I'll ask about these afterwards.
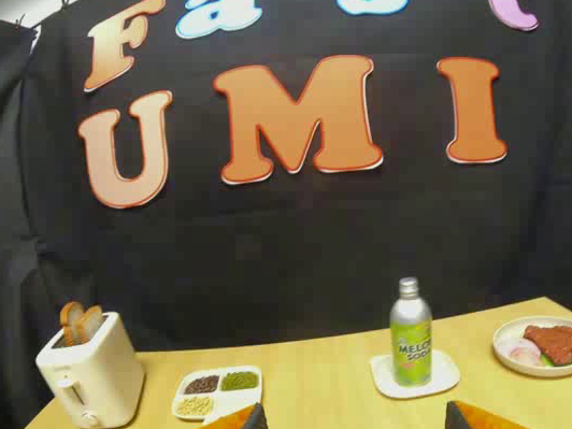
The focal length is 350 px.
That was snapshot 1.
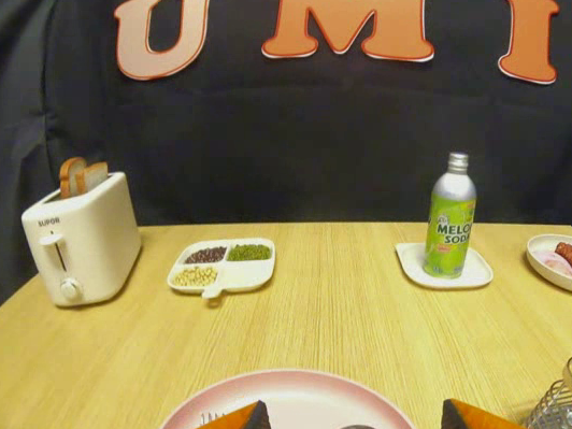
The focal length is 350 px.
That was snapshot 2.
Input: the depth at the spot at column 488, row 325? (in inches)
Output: Roughly 13.4 in.
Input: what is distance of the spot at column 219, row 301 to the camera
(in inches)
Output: Roughly 17.2 in.
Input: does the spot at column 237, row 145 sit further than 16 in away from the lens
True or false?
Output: True.
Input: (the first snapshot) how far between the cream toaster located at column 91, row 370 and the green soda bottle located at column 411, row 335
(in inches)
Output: Roughly 18.2 in.
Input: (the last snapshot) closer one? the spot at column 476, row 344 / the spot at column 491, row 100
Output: The spot at column 476, row 344.
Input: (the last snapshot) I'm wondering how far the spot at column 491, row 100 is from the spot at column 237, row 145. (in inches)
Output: Roughly 21.4 in.
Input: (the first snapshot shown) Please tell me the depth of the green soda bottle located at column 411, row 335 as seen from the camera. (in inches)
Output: Roughly 16.5 in.
